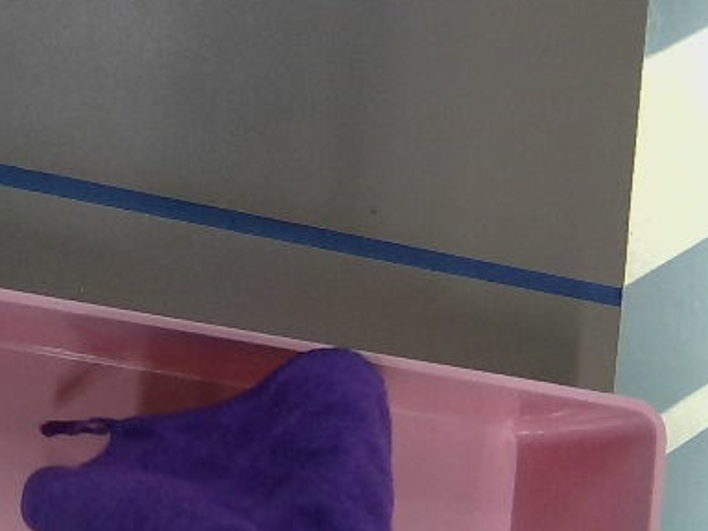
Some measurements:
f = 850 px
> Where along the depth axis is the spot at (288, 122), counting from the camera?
Somewhere near 43.5 cm.
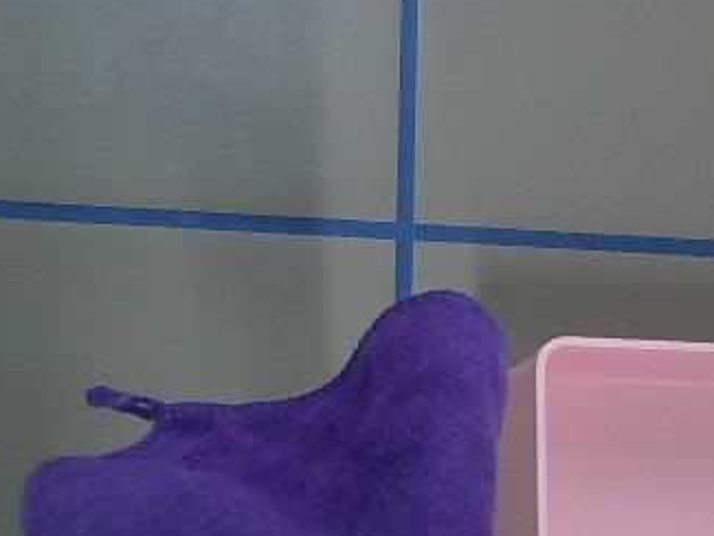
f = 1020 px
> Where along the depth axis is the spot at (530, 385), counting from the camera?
Somewhere near 47.7 cm.
